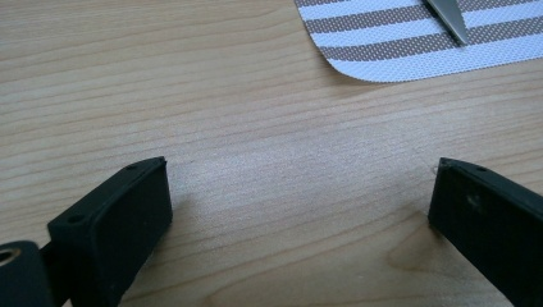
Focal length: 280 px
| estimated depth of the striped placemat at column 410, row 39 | 5.4 inches |
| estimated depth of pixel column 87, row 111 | 4.7 inches |
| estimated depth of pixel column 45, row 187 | 4.1 inches |
